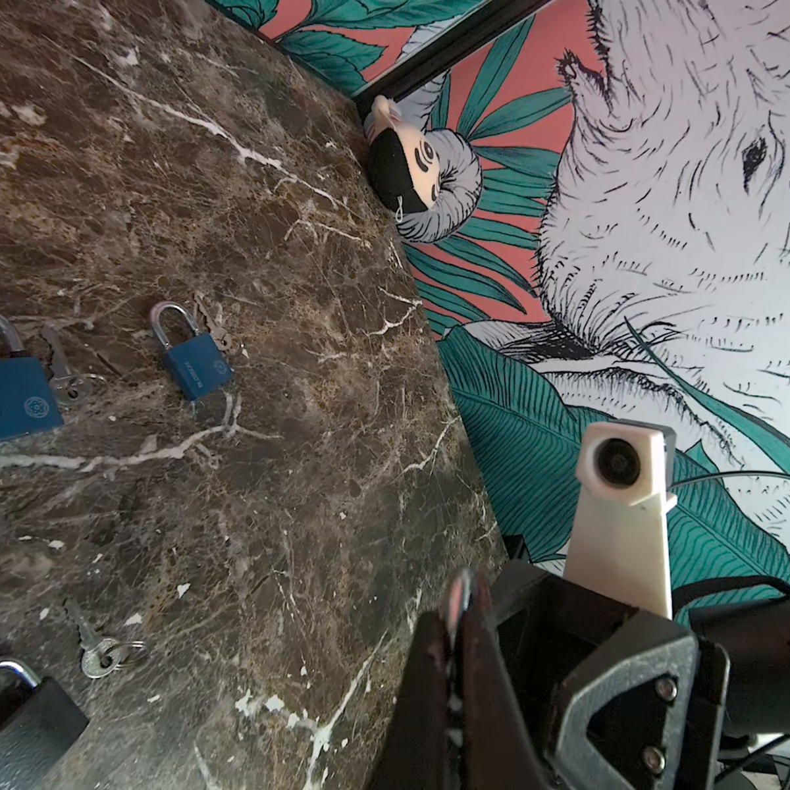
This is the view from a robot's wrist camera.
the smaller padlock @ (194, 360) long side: 0.068 metres.
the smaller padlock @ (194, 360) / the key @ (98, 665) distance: 0.165 metres.
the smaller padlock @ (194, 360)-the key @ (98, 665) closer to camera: The key.
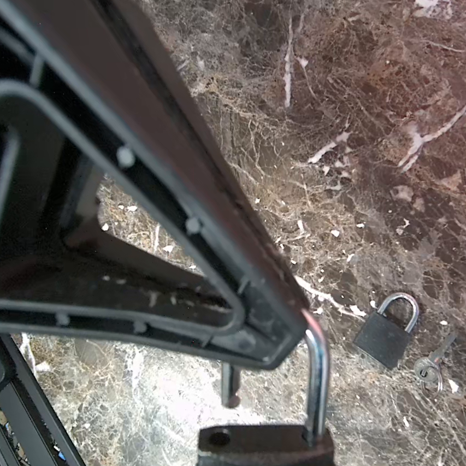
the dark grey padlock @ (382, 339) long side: 0.053 metres.
